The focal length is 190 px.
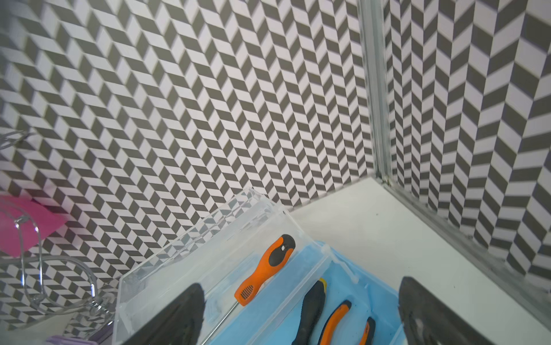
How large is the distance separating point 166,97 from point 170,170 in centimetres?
14.1

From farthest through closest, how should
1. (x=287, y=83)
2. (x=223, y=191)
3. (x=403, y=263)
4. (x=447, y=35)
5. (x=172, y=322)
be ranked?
(x=223, y=191)
(x=287, y=83)
(x=403, y=263)
(x=447, y=35)
(x=172, y=322)

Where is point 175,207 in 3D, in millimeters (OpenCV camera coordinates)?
(-248, 69, 457)

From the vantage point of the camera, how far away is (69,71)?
314 millimetres

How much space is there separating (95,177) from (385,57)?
62.1 cm

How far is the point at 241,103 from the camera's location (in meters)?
0.386

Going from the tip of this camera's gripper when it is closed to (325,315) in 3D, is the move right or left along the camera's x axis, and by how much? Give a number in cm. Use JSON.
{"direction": "right", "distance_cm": 5.7}

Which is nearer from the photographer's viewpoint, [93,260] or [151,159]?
[151,159]

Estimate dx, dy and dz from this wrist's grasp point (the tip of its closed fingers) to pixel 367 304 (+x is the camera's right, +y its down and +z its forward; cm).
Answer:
(10.7, 10.3, 15.4)

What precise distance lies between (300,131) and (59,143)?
464 mm

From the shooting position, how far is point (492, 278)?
260 mm

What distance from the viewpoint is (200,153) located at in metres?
0.414

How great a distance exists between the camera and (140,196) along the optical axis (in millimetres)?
431

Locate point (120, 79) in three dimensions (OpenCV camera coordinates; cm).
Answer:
(-27.4, -15.4, 33.1)

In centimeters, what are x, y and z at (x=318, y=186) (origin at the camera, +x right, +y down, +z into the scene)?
(10.0, 2.6, 50.5)

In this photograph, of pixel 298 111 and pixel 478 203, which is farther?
pixel 298 111

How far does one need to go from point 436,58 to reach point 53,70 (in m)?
0.589

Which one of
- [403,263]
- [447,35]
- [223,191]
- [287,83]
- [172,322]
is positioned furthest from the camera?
[223,191]

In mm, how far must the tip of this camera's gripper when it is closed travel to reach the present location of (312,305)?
210

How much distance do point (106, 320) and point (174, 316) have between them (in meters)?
0.490

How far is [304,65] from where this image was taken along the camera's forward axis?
37.8cm

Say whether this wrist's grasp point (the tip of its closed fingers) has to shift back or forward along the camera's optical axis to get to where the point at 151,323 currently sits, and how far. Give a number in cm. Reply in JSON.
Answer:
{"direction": "back", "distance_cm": 2.9}

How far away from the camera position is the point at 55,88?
32.1cm

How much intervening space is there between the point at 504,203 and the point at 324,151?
298mm

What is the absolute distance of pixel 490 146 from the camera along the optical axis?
0.251 m

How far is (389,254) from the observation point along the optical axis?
0.326 m
